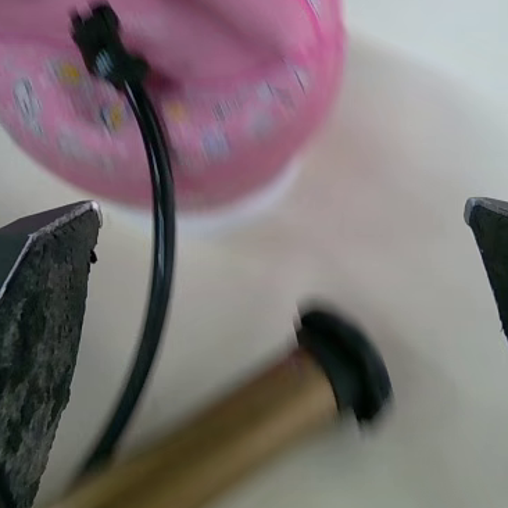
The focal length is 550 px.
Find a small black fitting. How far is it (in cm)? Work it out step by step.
Position in the image: (353, 367)
Opposite edges: (316, 310), (378, 413)
Apparent size = √((378 − 316)² + (413 − 310)²) = 120 px
Real size ≈ 4.1 cm
Distance = focal length × real size ÷ apparent size = 550 × 4.1 ÷ 120 = 18.8 cm
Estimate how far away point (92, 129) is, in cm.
21.2
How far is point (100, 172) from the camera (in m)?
0.21
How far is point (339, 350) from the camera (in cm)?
19.1
